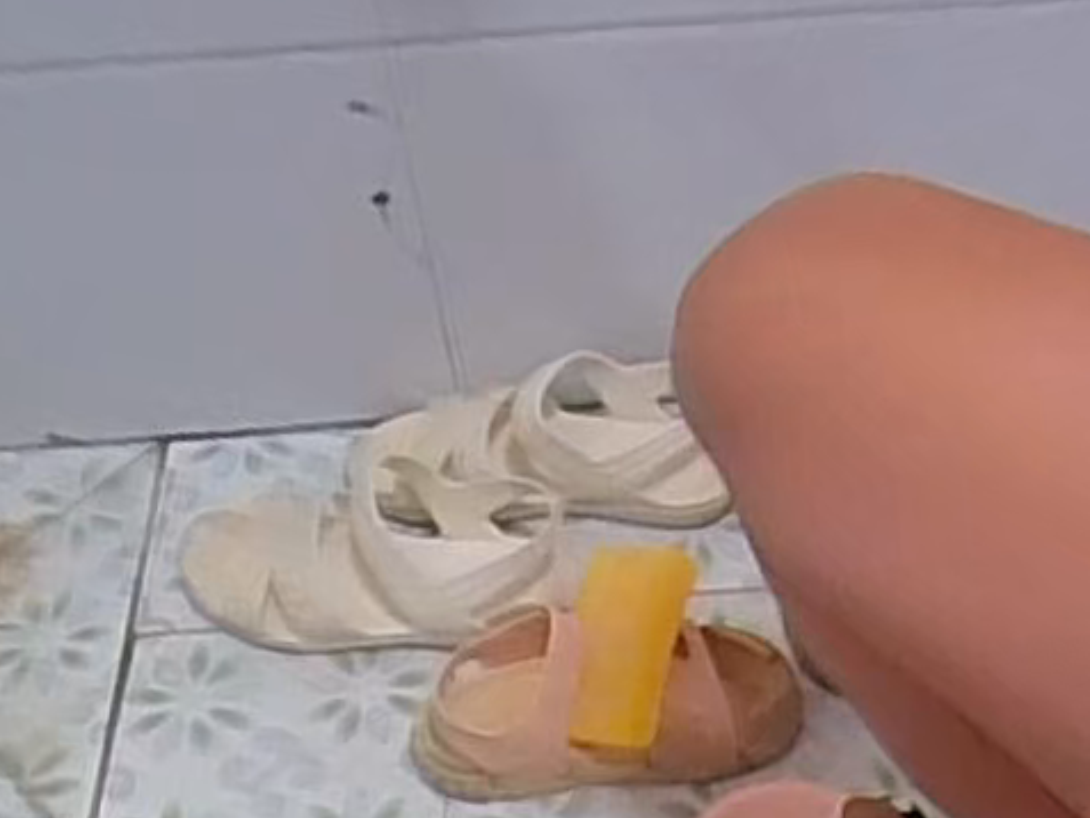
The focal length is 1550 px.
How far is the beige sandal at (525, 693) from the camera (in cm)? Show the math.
Opposite edges: (415, 720), (804, 690)
True size ≈ 21.5 cm
Size in the image = sqrt((804 - 415)^2 + (720 - 690)^2) = 390 px
Distance from the camera = focal length * true size / size in the image = 1550 * 21.5 / 390 = 85.4 cm
